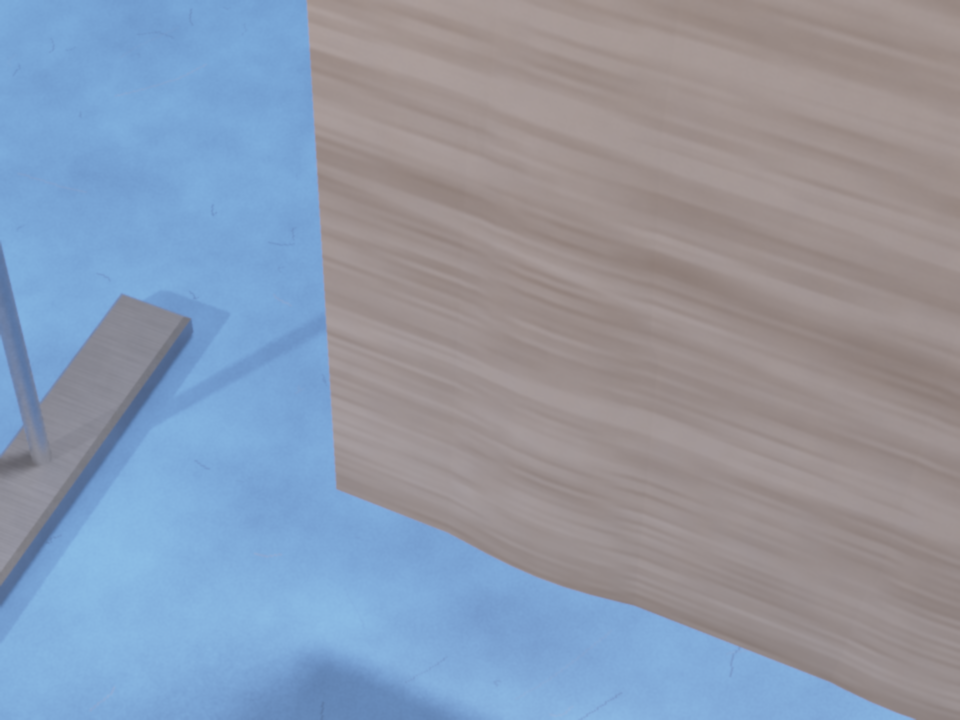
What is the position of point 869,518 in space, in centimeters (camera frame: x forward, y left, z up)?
(55.8, -10.2, -4.2)

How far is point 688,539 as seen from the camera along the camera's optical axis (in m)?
0.599

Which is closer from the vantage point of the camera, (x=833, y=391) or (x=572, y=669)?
(x=833, y=391)

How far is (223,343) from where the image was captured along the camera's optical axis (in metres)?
0.798

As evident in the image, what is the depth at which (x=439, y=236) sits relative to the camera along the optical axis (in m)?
0.553

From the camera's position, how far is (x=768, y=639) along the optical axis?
61.6cm

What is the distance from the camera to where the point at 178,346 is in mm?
790

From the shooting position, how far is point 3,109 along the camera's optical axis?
0.878 metres

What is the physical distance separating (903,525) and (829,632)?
59mm

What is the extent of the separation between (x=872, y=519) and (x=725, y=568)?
0.057 m

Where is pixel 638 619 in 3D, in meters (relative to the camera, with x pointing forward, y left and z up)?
(0.721, -0.054, -0.088)

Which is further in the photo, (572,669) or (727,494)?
(572,669)

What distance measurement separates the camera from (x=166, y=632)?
716mm

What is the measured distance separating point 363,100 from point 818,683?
284mm

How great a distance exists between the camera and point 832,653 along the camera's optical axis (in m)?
0.607

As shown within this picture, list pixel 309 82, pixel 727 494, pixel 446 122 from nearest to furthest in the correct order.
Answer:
1. pixel 446 122
2. pixel 727 494
3. pixel 309 82

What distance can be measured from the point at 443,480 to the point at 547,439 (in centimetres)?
5.2

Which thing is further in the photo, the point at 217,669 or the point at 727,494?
the point at 217,669

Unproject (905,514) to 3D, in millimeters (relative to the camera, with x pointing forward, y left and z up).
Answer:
(550, -110, -40)

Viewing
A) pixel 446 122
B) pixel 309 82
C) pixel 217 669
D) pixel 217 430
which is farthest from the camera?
pixel 309 82

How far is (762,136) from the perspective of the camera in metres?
0.480

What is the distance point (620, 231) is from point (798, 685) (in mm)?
242

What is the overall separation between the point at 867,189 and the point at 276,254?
38.7cm
